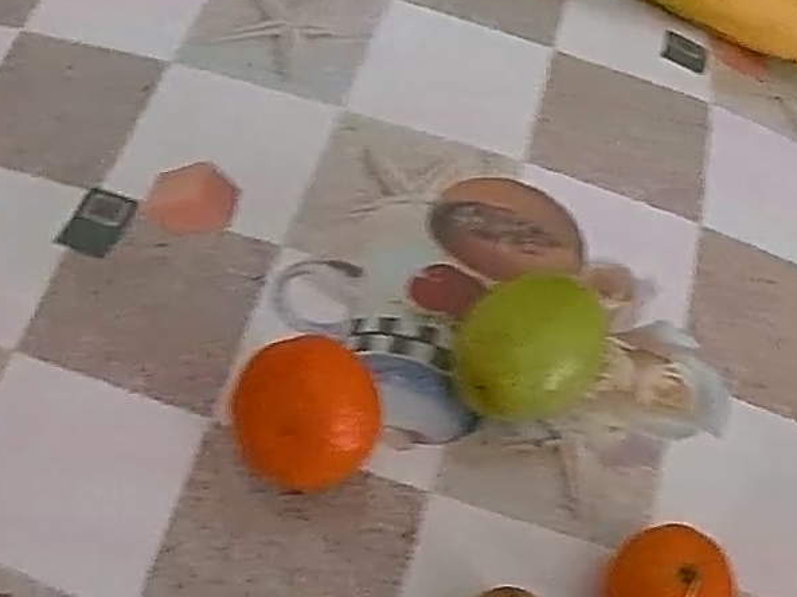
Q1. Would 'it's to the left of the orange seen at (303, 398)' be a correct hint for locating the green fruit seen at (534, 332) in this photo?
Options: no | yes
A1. no

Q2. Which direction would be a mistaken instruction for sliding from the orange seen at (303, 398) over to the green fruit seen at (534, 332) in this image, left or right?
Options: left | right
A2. left

